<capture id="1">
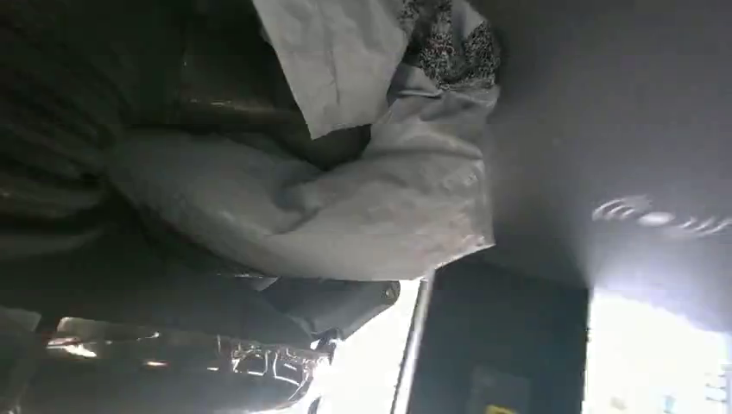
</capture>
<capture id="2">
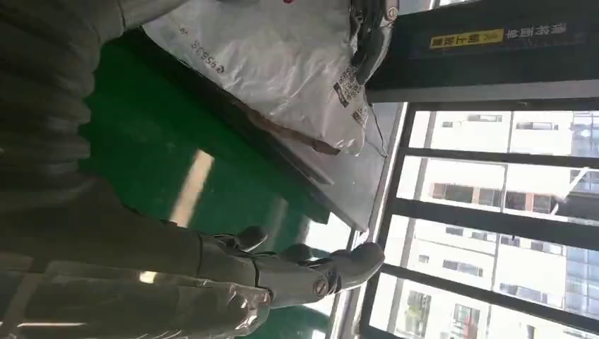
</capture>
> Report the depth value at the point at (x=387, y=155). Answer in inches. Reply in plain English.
29.4 in.
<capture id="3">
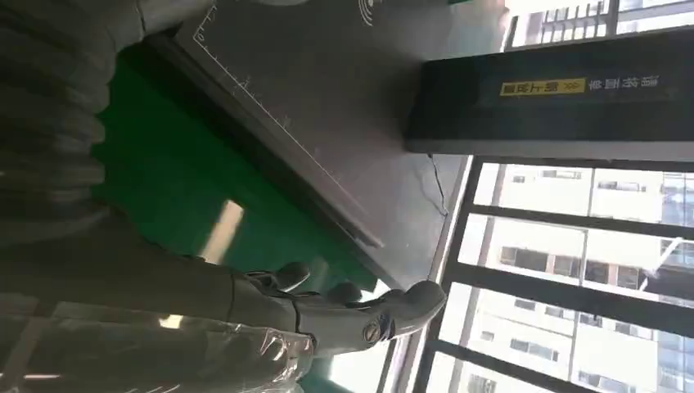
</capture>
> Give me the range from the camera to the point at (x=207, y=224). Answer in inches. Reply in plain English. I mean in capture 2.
About 14.4 in.
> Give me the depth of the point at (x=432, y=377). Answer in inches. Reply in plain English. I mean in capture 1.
Maybe 11.7 in.
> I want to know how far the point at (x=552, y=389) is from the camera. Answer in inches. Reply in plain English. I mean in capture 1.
The depth is 11.5 in.
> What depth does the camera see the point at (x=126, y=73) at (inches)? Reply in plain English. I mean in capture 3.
Looks like 9.8 in.
